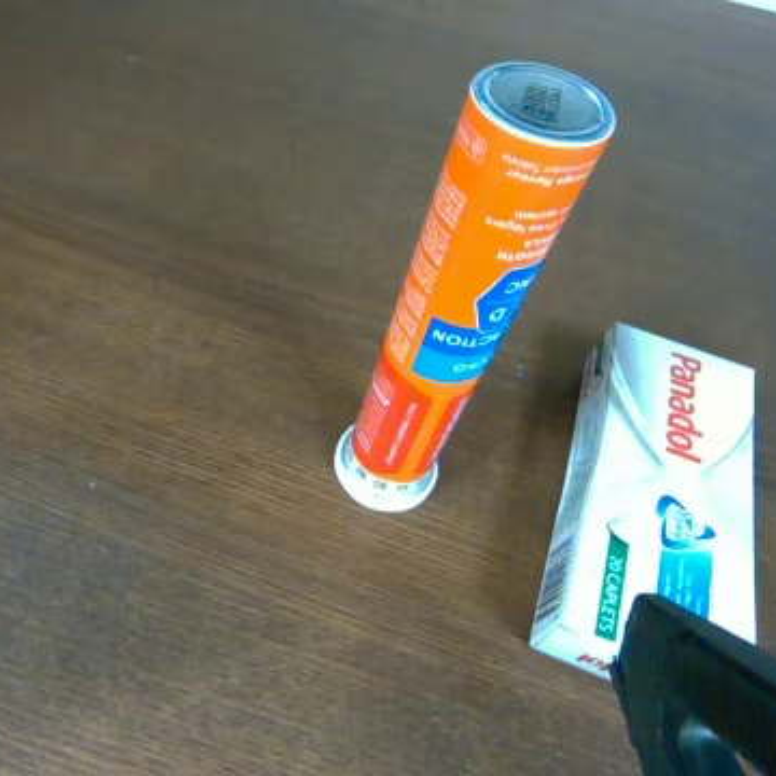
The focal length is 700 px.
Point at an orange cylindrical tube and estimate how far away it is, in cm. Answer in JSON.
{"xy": [537, 119], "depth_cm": 13.0}
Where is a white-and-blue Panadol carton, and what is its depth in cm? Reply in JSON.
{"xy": [654, 520], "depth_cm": 20.7}
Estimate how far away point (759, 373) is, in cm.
28.5
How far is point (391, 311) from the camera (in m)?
0.285
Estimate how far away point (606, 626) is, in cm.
18.9
